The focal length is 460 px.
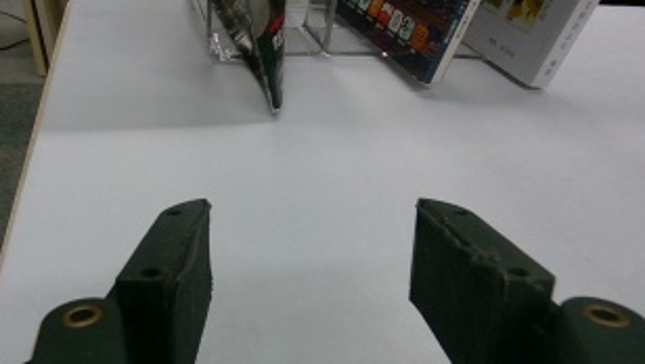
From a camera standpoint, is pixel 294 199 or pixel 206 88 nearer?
pixel 294 199

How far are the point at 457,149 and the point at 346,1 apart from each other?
0.583 ft

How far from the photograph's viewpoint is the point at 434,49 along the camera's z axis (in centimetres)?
28.6

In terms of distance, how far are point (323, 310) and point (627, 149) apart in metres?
0.239

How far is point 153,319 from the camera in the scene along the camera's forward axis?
67 millimetres

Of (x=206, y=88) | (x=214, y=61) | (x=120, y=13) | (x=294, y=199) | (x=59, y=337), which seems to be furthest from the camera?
(x=120, y=13)

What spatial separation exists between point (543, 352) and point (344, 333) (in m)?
0.087

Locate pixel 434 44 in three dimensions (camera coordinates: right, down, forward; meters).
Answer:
(0.067, -0.083, 0.286)

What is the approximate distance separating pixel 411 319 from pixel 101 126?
168mm

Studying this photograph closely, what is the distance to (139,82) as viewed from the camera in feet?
0.831

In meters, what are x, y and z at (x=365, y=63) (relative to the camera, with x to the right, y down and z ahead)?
(0.029, -0.083, 0.327)

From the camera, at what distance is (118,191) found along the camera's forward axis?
18.2 centimetres

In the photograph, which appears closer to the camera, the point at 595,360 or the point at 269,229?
the point at 595,360

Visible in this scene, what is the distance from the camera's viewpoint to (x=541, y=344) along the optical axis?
7.2 cm

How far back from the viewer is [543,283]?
73 mm

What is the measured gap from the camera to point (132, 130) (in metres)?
0.217

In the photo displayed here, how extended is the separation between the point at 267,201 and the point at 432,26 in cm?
16.6

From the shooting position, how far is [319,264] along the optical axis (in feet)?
0.569

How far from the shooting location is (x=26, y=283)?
0.141 m

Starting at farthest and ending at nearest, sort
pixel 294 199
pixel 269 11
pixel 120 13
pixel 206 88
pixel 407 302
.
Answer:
pixel 120 13
pixel 206 88
pixel 269 11
pixel 294 199
pixel 407 302

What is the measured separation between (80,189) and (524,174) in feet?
0.716

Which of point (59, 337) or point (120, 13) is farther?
point (120, 13)

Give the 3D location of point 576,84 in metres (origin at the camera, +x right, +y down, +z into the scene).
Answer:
(0.191, -0.073, 0.368)
